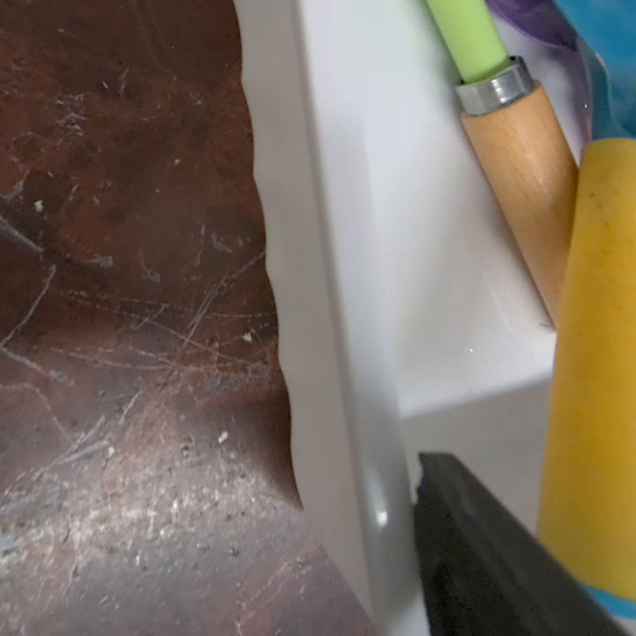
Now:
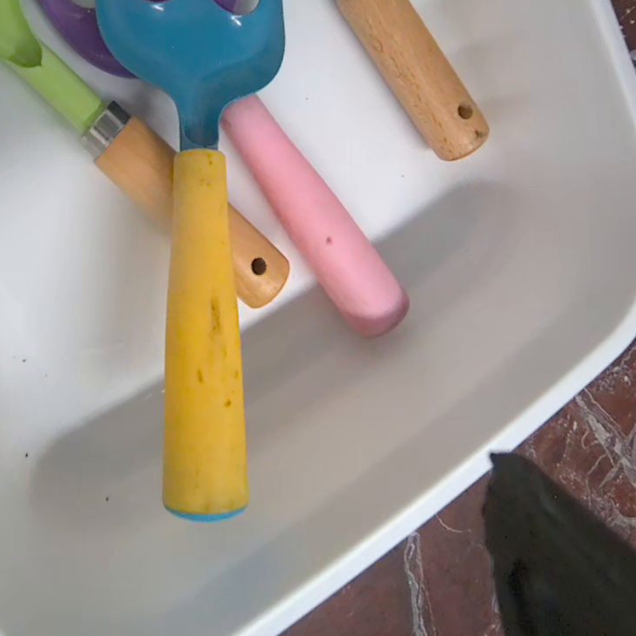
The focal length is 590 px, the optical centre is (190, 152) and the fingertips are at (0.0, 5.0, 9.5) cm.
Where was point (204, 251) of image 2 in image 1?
out of view
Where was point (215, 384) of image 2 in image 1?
out of view
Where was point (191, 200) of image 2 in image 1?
[632, 197]
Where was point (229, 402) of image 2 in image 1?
out of view
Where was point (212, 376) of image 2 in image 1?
out of view
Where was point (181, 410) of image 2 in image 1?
[613, 455]
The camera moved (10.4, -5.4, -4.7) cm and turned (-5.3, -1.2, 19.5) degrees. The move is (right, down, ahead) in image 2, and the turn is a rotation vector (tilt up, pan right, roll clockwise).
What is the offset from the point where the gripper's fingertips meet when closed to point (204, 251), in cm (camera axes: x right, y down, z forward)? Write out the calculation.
Same point in image 1: out of view, so can't triangulate
Depth ≈ 18.5 cm
Right of the camera ≈ 0.4 cm
Down from the camera ≈ 2.9 cm
From the fingertips = (right, down, depth) − fingertips = (0.4, 2.9, 18.5) − (0.0, 5.0, 9.5) = (0.4, -2.1, 9.0) cm
If I closed now, would that point be between the fingertips? no
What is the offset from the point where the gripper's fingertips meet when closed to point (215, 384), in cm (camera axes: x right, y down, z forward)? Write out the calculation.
Same point in image 1: out of view, so can't triangulate
Depth ≈ 17.3 cm
Right of the camera ≈ 0.8 cm
Down from the camera ≈ 6.4 cm
From the fingertips = (right, down, depth) − fingertips = (0.8, 6.4, 17.3) − (0.0, 5.0, 9.5) = (0.8, 1.4, 7.8) cm
If I closed now, would that point be between the fingertips? no
